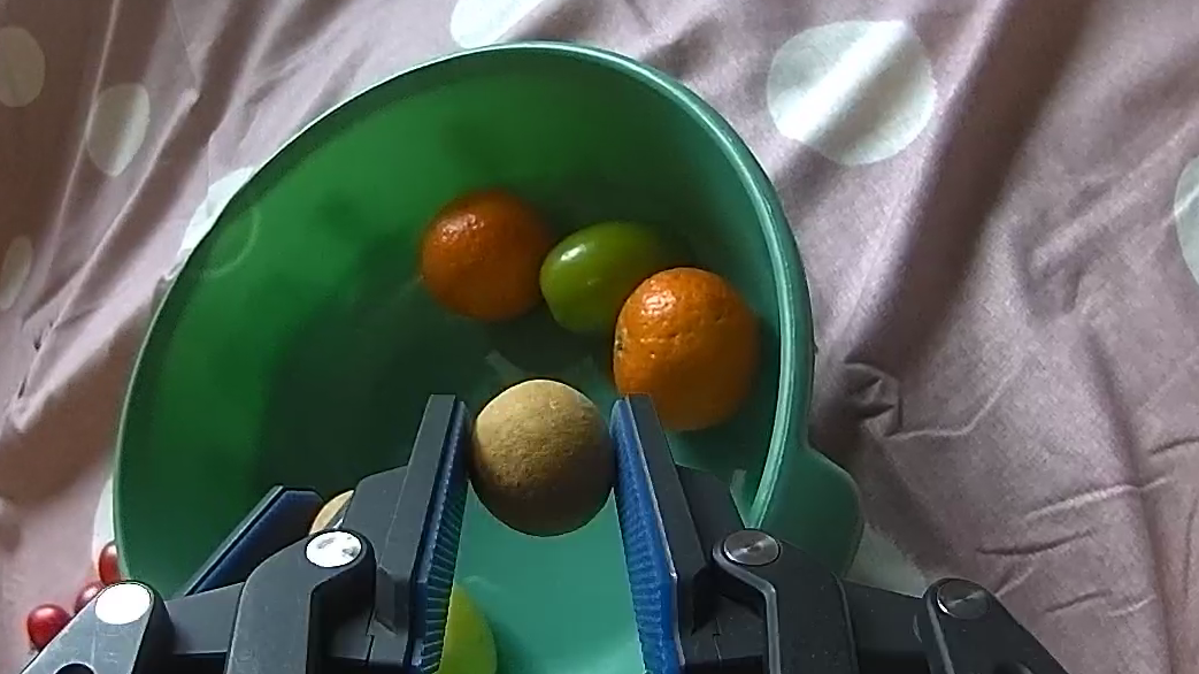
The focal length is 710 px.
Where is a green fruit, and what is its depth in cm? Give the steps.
Location: (586, 277)
Edges: (554, 317), (645, 226)
Apparent span = sqrt((645 - 554)^2 + (317 - 226)^2) = 129 px
Physical span: about 3.9 cm
Distance = focal length * physical span / apparent span = 710 * 3.9 / 129 = 21.5 cm
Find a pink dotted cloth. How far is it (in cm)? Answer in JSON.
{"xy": [1091, 85], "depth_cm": 19.4}
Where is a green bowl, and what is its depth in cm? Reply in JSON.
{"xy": [292, 355], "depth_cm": 25.4}
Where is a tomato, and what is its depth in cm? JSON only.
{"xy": [43, 620], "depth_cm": 25.8}
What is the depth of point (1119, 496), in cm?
12.9
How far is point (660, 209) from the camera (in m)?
0.21
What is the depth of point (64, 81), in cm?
49.1
